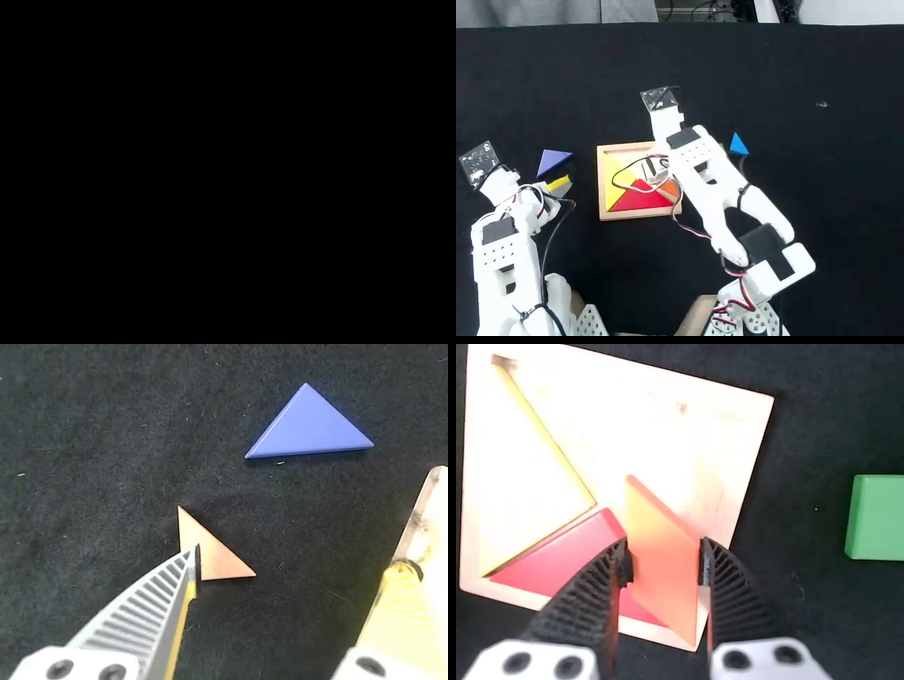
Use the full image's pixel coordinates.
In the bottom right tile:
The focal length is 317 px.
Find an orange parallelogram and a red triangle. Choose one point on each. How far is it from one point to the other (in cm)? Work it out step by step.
Orange parallelogram: pixel (663, 553), depth ≈ 12.6 cm
Red triangle: pixel (562, 553), depth ≈ 15.1 cm
Gap across the image ≈ 4.9 cm
Depth gap = 15.1 - 12.6 = 2.5 cm
Distance = √(gap across the image² + depth gap²) = √(4.9² + 2.5²) = 5.5 cm
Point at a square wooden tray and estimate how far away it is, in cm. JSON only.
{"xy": [666, 421], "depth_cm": 13.3}
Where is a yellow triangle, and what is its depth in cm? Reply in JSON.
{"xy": [519, 477], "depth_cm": 14.4}
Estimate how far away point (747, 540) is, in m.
0.147
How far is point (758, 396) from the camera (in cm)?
12.6
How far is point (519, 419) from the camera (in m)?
0.138
